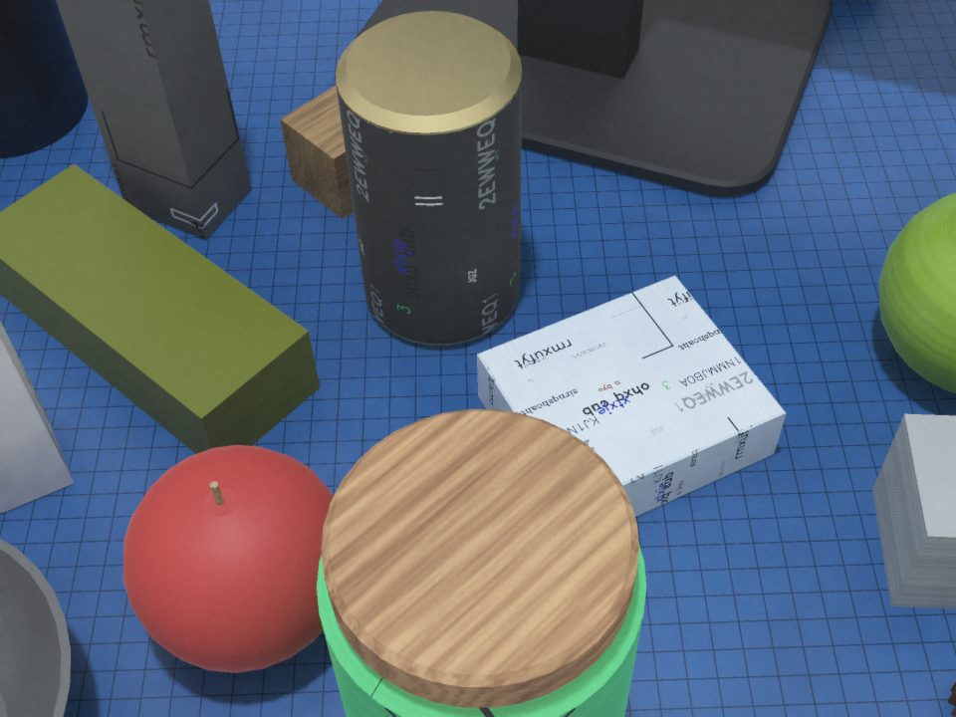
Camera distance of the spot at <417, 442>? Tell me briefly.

The spot at <417, 442> sits about 30.3 cm away.

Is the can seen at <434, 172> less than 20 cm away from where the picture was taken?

no

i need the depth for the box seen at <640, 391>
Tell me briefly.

That's 46.1 cm.

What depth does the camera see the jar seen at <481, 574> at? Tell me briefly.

The jar seen at <481, 574> sits about 28.0 cm away.

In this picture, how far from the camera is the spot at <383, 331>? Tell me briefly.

I'd say 51.9 cm.

